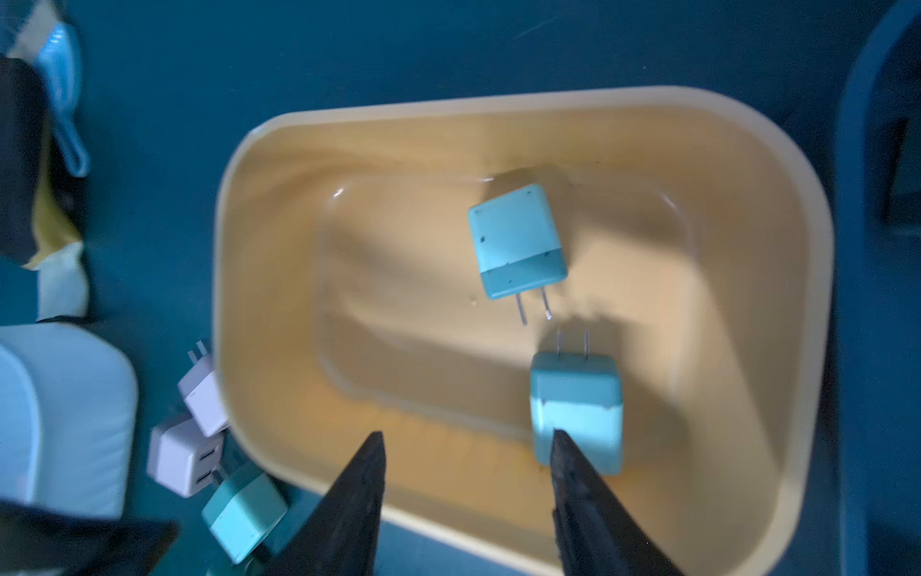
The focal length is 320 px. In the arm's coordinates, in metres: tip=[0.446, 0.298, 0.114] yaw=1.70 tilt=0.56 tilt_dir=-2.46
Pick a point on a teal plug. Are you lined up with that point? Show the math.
Teal plug: pixel (577, 394)
Spot straight below the gripper: (520, 373)
Offset right in the picture ≈ 0.028 m
Offset up in the picture ≈ 0.000 m
Picture right, in the arm's axes = (cos(yaw), sin(yaw)) = (cos(1.70), sin(1.70)) = (-0.129, 0.992)
Picture up, in the arm's axes = (-sin(yaw), cos(yaw)) = (-0.992, -0.129)
Move = offset right × picture right + offset up × picture up = 0.028 × (-0.129, 0.992) + 0.000 × (-0.992, -0.129) = (-0.004, 0.028) m
Goal = tip + move = (0.446, 0.298) + (-0.004, 0.028) = (0.442, 0.326) m
Length of the move = √((-0.004)² + 0.028²) = 0.028 m
Lined up (within 0.02 m)? 0.028 ≥ 0.02, so no
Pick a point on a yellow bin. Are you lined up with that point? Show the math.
Yellow bin: pixel (362, 334)
Spot straight below the gripper: (520, 373)
Offset right in the picture ≈ -0.104 m
Offset up in the picture ≈ 0.015 m
Picture right, in the arm's axes = (cos(yaw), sin(yaw)) = (cos(1.70), sin(1.70)) = (-0.129, 0.992)
Picture up, in the arm's axes = (-sin(yaw), cos(yaw)) = (-0.992, -0.129)
Move = offset right × picture right + offset up × picture up = -0.104 × (-0.129, 0.992) + 0.015 × (-0.992, -0.129) = (-0.001, -0.105) m
Goal = tip + move = (0.446, 0.298) + (-0.001, -0.105) = (0.445, 0.193) m
Length of the move = √((-0.001)² + (-0.105)²) = 0.105 m
Lined up (within 0.02 m)? 0.105 ≥ 0.02, so no
